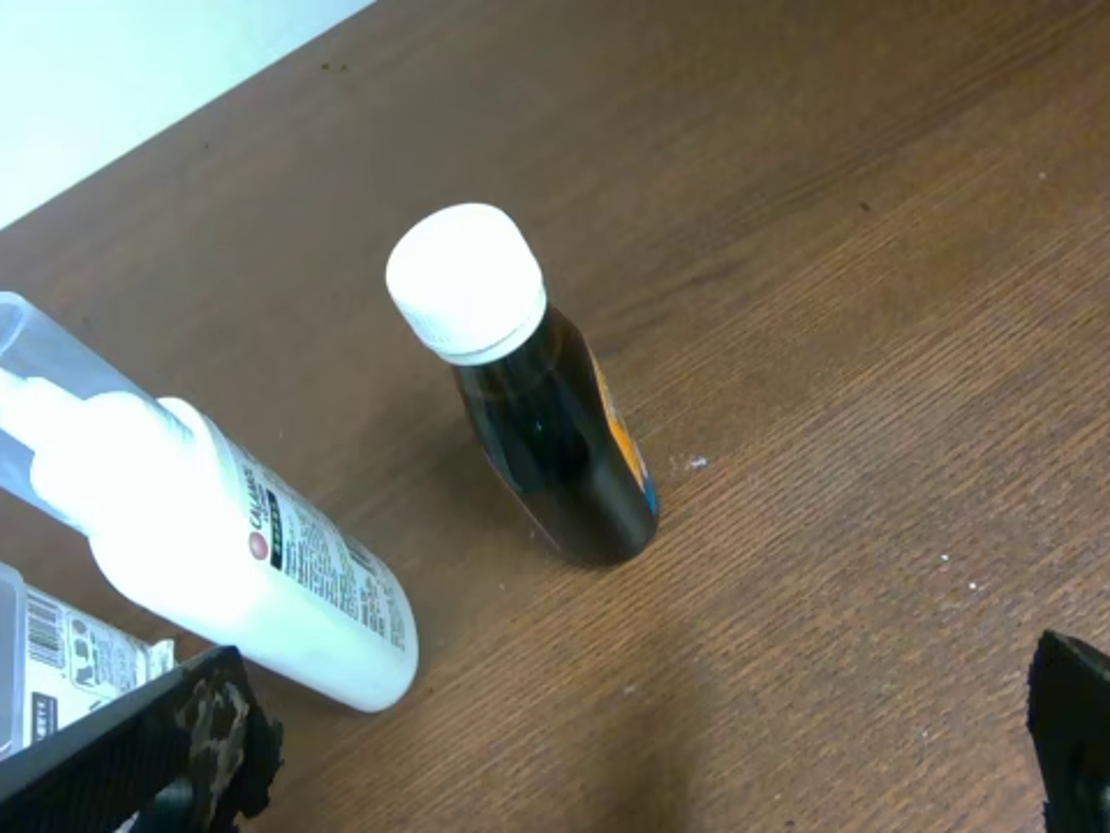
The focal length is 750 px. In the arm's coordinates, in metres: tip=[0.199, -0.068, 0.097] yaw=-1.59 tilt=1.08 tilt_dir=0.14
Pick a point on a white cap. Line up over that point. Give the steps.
White cap: at (465, 285)
Going straight down, the gripper lands at: (745, 818)
Gap right in the image ≈ -0.031 m
Gap up in the image ≈ 0.081 m
Image right, in the arm's axes = (cos(yaw), sin(yaw)) = (cos(-1.59), sin(-1.59)) = (-0.019, -1.000)
Image up, in the arm's axes = (-sin(yaw), cos(yaw)) = (1.000, -0.019)
Move = gap right × image right + gap up × image up = -0.031 × (-0.019, -1.000) + 0.081 × (1.000, -0.019) = (0.082, 0.029) m
Target = tip + move = (0.199, -0.068) + (0.082, 0.029) = (0.281, -0.039) m
Length of the move = √(0.082² + 0.029²) = 0.087 m
Lined up already (within 0.02 m)? 0.087 ≥ 0.02, so no
